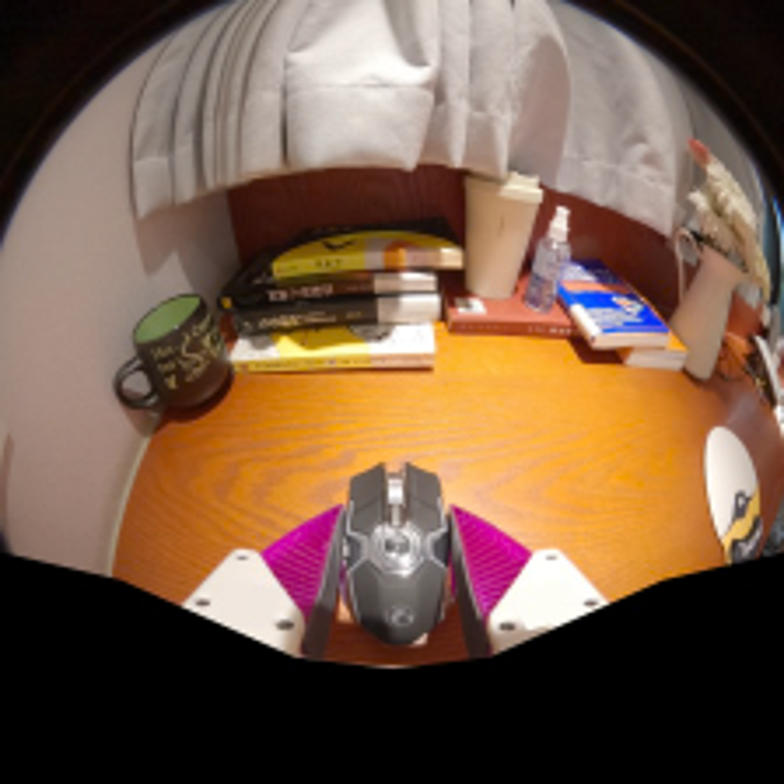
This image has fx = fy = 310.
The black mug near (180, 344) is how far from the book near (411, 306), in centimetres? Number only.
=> 22.0
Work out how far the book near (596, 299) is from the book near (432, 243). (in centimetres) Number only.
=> 23.3
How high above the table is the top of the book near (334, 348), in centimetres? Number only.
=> 2.8
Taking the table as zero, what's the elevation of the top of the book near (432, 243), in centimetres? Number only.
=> 9.7
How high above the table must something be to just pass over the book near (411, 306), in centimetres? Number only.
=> 5.4
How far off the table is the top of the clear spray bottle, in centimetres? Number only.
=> 15.5
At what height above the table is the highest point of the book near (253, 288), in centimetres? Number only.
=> 7.5
